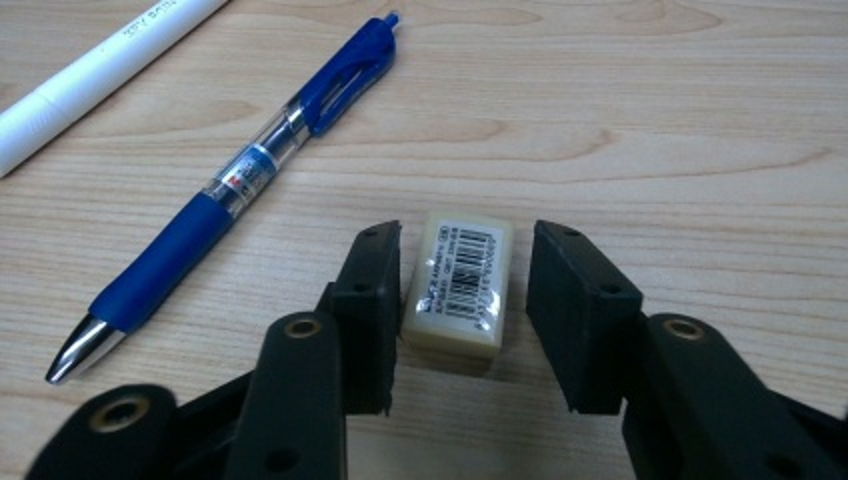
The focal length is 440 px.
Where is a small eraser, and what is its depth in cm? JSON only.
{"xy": [457, 281], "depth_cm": 10.0}
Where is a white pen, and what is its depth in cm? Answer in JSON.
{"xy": [103, 75], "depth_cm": 14.5}
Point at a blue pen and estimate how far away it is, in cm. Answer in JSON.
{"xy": [241, 181], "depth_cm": 12.0}
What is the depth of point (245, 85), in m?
0.152
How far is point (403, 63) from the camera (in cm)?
15.6
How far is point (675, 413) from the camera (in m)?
0.055
